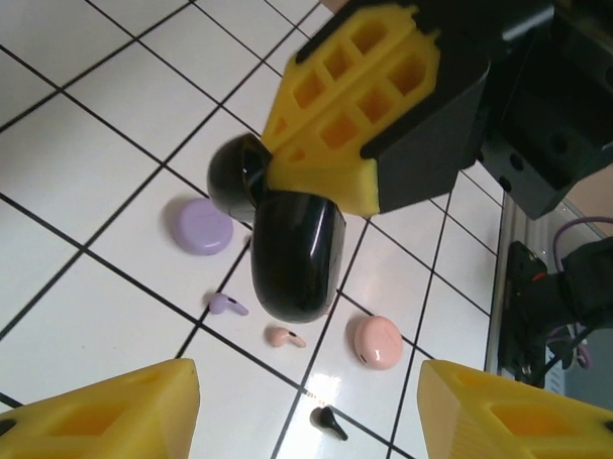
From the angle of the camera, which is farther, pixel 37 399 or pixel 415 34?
pixel 37 399

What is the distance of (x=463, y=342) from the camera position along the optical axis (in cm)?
44.6

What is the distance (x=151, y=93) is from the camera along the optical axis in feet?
1.213

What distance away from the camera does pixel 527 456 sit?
2.14 inches

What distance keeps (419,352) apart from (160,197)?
0.959ft

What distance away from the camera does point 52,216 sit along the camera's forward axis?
0.283m

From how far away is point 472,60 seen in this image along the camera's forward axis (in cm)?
10.2

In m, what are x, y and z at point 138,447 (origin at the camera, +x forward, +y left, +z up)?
(0.061, 0.026, -0.034)

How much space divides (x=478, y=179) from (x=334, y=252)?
0.565 metres

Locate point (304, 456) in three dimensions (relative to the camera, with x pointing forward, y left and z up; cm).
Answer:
(30.5, 0.2, -17.6)

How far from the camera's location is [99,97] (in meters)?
0.341

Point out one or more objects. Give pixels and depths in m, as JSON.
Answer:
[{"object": "black case", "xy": [295, 251], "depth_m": 0.095}]

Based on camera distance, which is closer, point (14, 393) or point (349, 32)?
point (349, 32)

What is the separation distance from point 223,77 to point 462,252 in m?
0.356

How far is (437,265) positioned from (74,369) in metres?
0.382

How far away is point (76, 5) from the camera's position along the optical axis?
366 mm

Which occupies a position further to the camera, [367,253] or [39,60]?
[367,253]

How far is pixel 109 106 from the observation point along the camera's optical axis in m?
0.342
